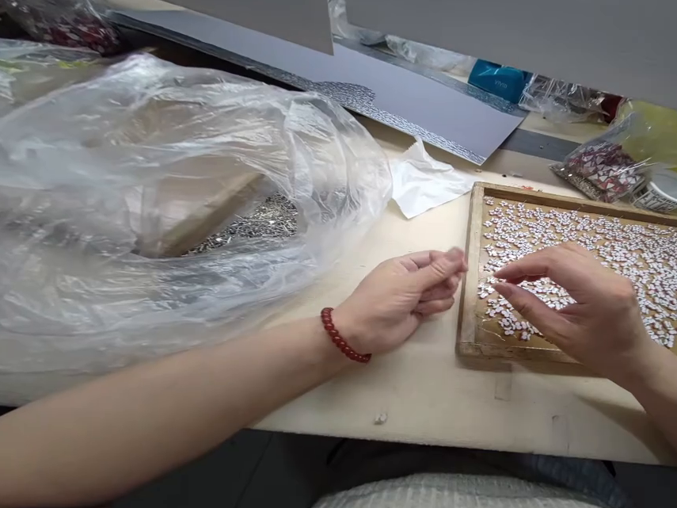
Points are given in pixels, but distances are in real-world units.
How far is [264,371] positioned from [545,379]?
0.747 feet

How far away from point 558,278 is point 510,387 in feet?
0.516

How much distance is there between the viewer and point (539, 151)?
343 millimetres

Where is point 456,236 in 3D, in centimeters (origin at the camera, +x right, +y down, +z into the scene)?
(13.5, -2.9, 28.0)

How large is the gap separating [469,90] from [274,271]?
54.9 centimetres

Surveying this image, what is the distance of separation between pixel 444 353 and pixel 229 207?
279mm

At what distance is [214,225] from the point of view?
1.020ft

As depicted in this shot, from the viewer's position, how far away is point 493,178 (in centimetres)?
31.7

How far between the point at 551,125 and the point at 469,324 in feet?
1.714

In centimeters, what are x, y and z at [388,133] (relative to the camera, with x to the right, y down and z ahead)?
(7.1, -23.2, 37.9)

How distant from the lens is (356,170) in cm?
22.3

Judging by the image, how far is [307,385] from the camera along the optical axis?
0.195 metres

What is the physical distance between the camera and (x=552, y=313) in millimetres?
118

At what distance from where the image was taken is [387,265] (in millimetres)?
208

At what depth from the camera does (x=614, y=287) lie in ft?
0.294

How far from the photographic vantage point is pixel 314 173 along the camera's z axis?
20.7 cm

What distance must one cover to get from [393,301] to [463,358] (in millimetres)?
115

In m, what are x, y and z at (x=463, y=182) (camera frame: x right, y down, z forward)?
(0.160, -0.131, 0.312)
